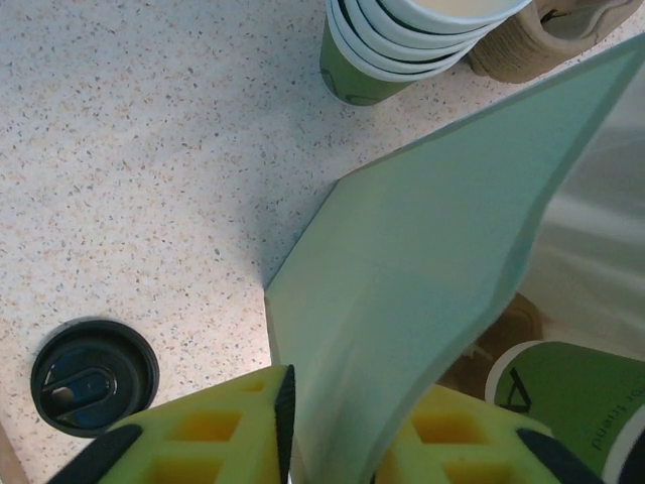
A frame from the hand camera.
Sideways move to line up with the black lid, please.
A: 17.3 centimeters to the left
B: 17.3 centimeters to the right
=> A
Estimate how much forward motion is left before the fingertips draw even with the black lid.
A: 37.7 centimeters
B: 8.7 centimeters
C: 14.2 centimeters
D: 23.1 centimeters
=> C
